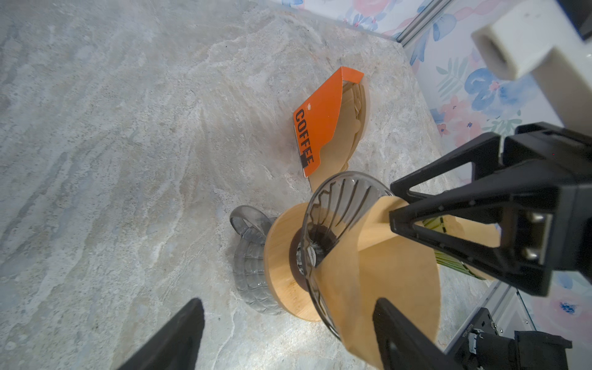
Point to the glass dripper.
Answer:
(336, 205)

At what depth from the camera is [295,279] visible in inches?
7.10

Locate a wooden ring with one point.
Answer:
(281, 256)

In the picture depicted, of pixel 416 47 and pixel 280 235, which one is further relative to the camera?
pixel 416 47

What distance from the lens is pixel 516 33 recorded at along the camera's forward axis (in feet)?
0.332

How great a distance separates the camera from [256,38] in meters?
0.385

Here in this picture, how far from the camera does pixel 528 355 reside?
0.345m

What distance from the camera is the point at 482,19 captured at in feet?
1.836

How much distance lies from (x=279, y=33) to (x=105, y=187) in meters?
0.392

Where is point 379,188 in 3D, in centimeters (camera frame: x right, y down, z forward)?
(7.0, -0.1, 16.6)

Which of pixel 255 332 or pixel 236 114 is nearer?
pixel 255 332

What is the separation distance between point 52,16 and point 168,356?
1.260 ft

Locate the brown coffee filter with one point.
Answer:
[384, 281]

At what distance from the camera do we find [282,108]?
0.369m

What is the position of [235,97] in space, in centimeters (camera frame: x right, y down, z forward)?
(-8.9, -13.6, 32.9)

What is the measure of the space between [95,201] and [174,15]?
0.922 ft

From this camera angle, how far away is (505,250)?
0.117 metres

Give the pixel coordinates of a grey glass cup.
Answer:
(247,266)

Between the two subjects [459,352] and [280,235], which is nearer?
[280,235]

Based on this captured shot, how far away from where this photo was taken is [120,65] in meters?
0.263

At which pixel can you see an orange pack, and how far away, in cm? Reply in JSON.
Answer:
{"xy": [320, 128], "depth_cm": 31.2}

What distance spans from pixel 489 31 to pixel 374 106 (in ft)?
1.364
